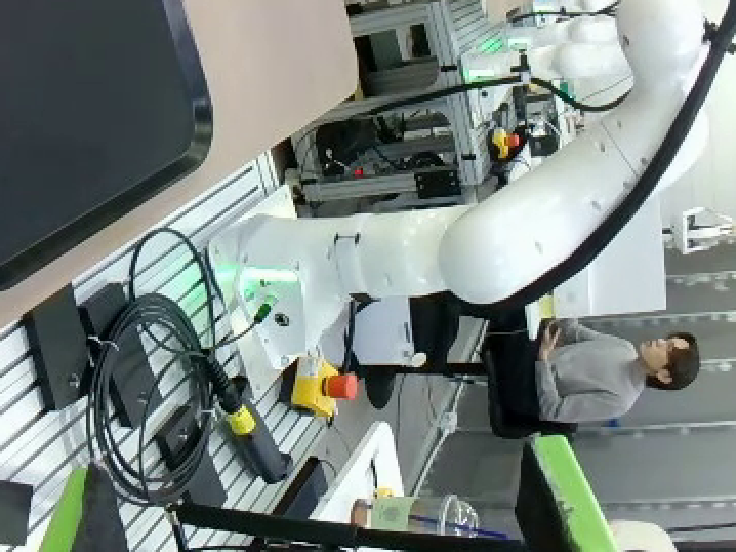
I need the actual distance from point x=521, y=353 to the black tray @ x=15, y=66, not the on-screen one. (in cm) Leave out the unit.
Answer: 275.6
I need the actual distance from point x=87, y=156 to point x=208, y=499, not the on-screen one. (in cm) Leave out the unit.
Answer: 51.0
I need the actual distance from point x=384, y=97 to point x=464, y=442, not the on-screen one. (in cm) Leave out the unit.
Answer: 235.7
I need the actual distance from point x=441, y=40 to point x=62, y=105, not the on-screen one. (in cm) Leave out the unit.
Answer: 200.0
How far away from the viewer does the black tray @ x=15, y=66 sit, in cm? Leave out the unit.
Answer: 46.5
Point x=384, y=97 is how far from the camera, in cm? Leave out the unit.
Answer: 259.6
